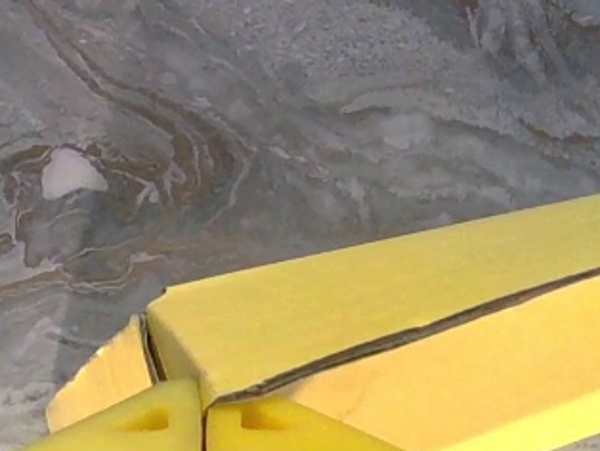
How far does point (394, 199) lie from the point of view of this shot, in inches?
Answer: 11.4 inches
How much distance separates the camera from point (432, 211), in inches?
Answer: 11.6 inches
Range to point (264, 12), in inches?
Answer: 11.7 inches
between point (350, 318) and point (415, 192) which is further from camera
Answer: point (415, 192)
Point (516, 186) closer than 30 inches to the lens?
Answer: yes
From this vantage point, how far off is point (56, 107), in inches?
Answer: 9.9 inches
